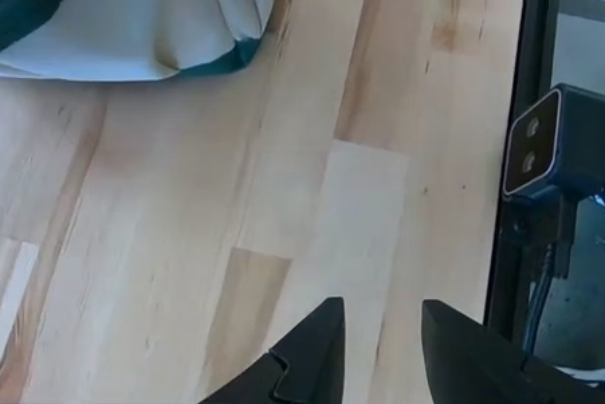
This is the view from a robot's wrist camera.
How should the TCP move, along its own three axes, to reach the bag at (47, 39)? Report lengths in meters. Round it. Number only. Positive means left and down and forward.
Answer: 0.14, -0.08, 0.11
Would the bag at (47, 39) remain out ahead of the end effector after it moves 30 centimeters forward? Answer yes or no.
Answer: no
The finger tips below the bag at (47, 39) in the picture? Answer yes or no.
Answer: yes
